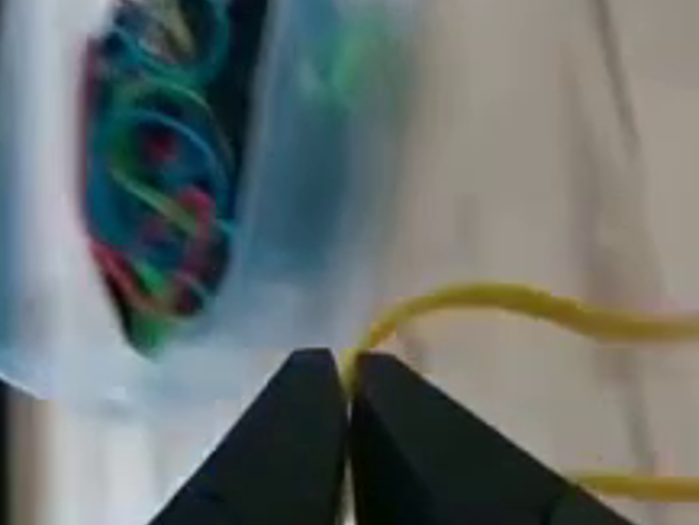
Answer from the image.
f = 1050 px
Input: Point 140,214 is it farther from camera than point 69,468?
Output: No.
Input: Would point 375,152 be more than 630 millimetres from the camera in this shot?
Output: No.
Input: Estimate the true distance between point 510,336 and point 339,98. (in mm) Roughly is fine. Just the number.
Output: 89
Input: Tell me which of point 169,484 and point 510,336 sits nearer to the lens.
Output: point 510,336
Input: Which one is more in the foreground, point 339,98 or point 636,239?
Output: point 636,239
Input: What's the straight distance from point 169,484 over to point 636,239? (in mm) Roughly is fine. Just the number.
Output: 217
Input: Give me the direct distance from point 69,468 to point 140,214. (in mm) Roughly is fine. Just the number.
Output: 162
